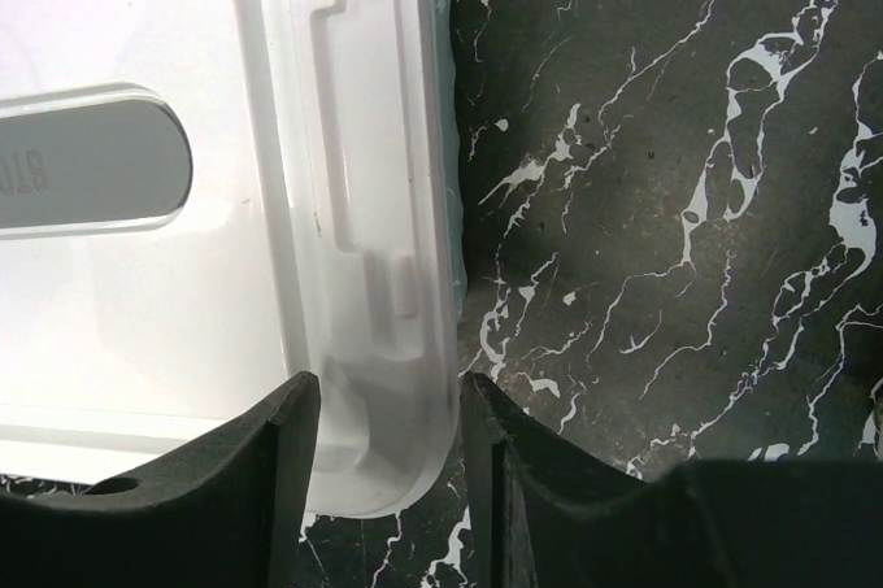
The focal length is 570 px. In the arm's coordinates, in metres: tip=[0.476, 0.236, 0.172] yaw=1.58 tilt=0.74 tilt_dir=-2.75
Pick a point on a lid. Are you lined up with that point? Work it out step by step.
Lid: at (61, 313)
Where the gripper would land if lowered vertically: (387, 383)
Error right in the image ~ -0.117 m
Error up in the image ~ 0.011 m
Image right, in the arm's axes = (cos(yaw), sin(yaw)) = (cos(1.58), sin(1.58)) = (-0.009, 1.000)
Image up, in the arm's axes = (-sin(yaw), cos(yaw)) = (-1.000, -0.009)
Move = error right * image right + error up * image up = -0.117 * (-0.009, 1.000) + 0.011 * (-1.000, -0.009) = (-0.010, -0.117) m
New position = tip + move = (0.476, 0.236) + (-0.010, -0.117) = (0.466, 0.119) m
Distance to move = sqrt((-0.010)**2 + (-0.117)**2) = 0.117 m
Lined up (within 0.02 m)? 0.117 >= 0.02, so no
